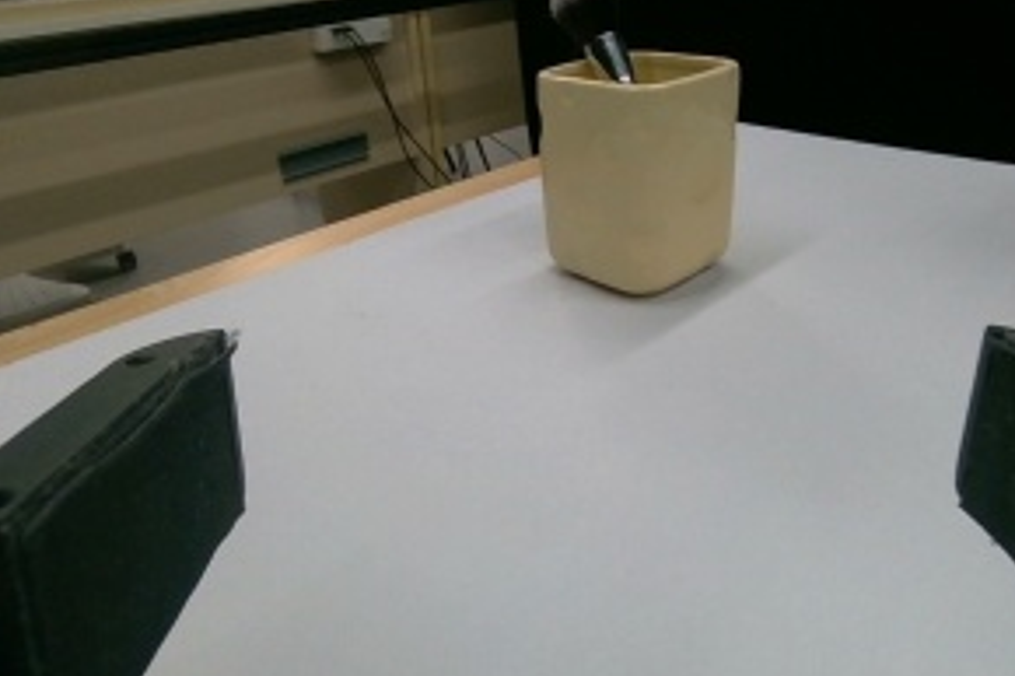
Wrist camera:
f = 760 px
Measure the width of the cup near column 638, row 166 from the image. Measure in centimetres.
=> 10.0 centimetres.
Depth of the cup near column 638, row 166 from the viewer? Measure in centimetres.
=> 36.0 centimetres.
